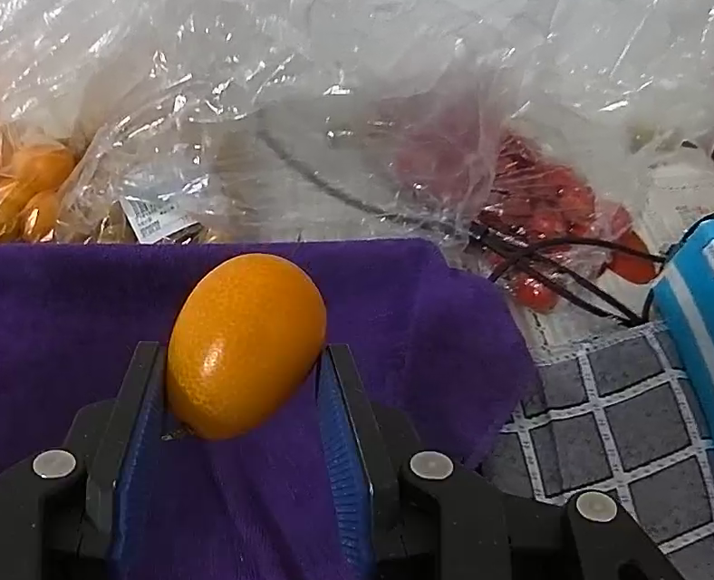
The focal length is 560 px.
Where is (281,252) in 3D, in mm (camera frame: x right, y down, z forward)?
(-35, -17, 257)

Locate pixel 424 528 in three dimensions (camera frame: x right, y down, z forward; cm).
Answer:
(1.1, 3.4, 7.5)

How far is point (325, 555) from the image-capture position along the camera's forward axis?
200 mm

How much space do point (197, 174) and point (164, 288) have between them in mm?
58

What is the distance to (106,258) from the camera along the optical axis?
249 millimetres

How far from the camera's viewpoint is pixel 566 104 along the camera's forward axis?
31.4 centimetres

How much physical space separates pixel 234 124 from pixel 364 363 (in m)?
0.12

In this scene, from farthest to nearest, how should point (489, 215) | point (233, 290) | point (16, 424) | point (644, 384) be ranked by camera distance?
point (489, 215) > point (644, 384) > point (16, 424) > point (233, 290)

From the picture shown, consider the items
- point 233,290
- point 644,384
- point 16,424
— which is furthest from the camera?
point 644,384

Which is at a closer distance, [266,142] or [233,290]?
[233,290]

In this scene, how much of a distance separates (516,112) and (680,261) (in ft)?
0.46

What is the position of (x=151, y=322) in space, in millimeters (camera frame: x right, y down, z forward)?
(-98, 17, 258)

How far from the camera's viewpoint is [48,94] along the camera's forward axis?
0.27 m

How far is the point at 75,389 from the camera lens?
0.767 feet

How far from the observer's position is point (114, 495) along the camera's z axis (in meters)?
0.07

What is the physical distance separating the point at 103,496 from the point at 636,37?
340mm

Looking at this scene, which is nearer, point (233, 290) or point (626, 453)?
point (233, 290)

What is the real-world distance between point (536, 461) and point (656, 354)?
82mm

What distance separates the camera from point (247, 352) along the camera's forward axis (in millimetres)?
109

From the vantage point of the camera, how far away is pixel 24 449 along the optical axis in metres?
0.21

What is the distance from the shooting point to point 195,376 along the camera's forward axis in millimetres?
106

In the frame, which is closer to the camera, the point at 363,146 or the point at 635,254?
the point at 363,146

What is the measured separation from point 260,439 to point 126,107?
175 millimetres
